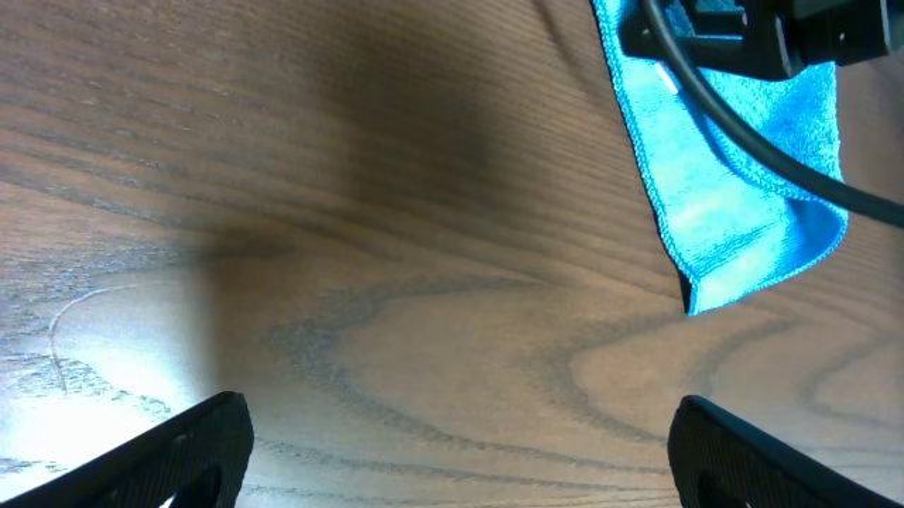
[request] If you want to line up with the cloth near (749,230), is it a left or a right move?
A: right B: left
[reply] A
[request] how far forward along the gripper's axis is the cloth relative to the finger tips
A: 6.7in B: 12.6in
[reply] A
